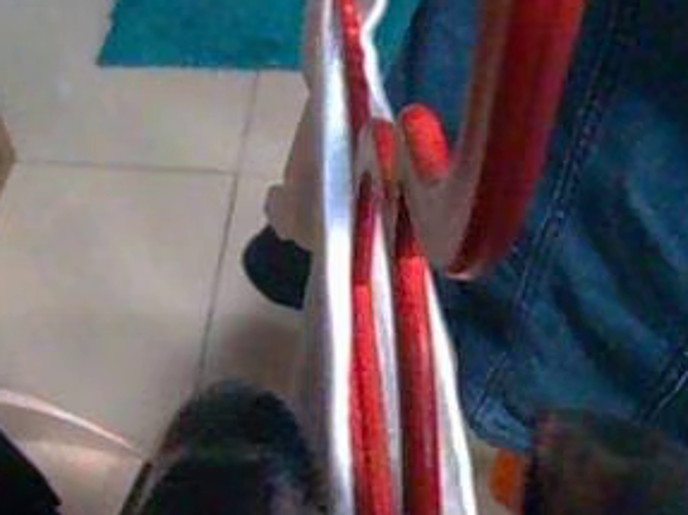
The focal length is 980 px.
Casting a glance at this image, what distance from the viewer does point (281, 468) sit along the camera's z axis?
0.268 ft

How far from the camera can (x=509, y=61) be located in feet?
0.204

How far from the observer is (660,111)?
0.330 m

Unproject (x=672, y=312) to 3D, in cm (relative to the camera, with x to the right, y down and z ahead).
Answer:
(12.2, 2.1, 36.0)

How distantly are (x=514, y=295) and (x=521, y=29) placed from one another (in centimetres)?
39.0

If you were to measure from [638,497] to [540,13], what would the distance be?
38 mm

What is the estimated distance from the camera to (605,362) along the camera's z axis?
0.411 m

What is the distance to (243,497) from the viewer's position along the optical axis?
7.6 cm

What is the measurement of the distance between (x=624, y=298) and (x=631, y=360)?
2.9cm

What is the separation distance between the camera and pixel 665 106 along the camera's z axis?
32.9cm

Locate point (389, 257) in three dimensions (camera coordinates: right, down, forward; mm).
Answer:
(6, 0, 121)

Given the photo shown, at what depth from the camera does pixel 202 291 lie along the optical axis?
3.654ft

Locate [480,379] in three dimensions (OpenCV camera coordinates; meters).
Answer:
(0.070, 0.064, 0.497)

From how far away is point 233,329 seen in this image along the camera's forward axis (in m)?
1.082

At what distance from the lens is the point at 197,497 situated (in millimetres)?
76
